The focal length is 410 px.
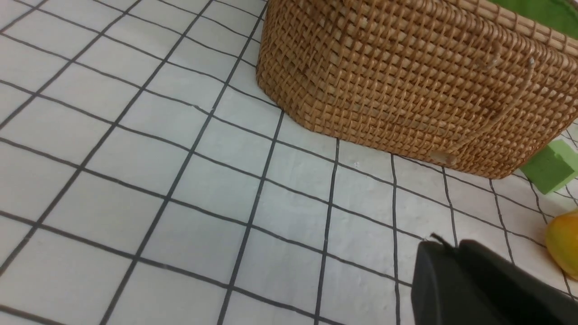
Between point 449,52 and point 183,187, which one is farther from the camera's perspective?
point 449,52

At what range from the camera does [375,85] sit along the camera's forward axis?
27.8cm

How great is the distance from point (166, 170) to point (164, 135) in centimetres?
2.8

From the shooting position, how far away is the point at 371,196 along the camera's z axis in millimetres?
283

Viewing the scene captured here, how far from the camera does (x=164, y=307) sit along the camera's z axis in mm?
185

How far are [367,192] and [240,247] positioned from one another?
0.352ft

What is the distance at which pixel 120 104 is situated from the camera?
10.22 inches

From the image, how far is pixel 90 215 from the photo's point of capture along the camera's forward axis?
202 millimetres

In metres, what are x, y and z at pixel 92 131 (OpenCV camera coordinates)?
(-0.115, -0.021, 0.237)

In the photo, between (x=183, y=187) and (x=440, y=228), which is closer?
(x=183, y=187)

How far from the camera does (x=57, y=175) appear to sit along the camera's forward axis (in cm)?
21.0

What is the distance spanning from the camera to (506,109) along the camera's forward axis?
28.6 cm

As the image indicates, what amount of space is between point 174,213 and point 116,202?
3.0 cm

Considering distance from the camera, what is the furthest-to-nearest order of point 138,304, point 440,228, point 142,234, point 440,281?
1. point 440,228
2. point 142,234
3. point 138,304
4. point 440,281

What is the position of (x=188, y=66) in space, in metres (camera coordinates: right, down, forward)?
(-0.078, -0.077, 0.309)

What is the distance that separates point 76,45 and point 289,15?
0.484 ft

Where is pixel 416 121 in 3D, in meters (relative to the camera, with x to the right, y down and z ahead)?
(0.092, -0.034, 0.300)

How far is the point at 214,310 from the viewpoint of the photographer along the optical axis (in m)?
0.19

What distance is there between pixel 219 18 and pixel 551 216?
336mm

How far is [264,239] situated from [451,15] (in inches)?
6.82

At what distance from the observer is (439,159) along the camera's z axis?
1.079 feet

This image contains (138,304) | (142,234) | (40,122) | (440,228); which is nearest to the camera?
(138,304)

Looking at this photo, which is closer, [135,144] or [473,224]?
[135,144]
